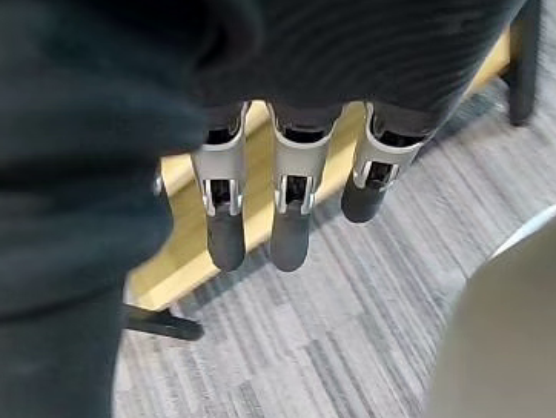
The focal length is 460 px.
Seen from the camera, the spot at (533, 202) lies at a depth of 553 mm.
The spot at (344, 288) sits 613 mm from the camera.
Ranking the spot at (280, 134) and the spot at (383, 335) by depth, the farther comes out as the spot at (383, 335).
Depth comparison of the spot at (449, 274) and the spot at (352, 71): the farther is the spot at (449, 274).
From the lens, the spot at (529, 366) is about 167 mm away.
Going straight from the spot at (280, 134) to the spot at (383, 335) covers 492 mm.
